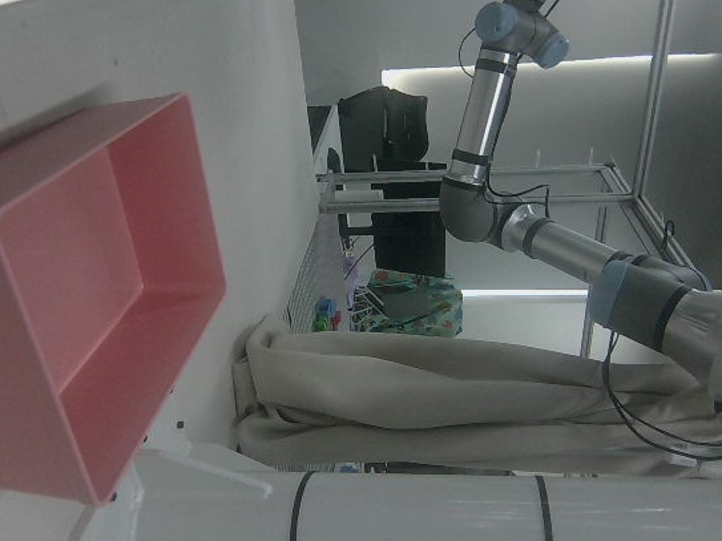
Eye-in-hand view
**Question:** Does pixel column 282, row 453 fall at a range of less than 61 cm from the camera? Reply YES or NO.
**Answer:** NO

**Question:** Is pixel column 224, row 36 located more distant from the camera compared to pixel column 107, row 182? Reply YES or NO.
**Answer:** YES

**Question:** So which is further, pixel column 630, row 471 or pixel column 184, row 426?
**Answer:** pixel column 630, row 471

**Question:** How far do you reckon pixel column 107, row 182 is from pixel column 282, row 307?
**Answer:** 76.4 cm

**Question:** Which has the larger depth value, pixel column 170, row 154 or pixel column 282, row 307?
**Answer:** pixel column 282, row 307

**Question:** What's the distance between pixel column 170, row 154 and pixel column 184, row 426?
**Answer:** 36.0 cm

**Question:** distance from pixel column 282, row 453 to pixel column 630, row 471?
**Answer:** 58.2 cm

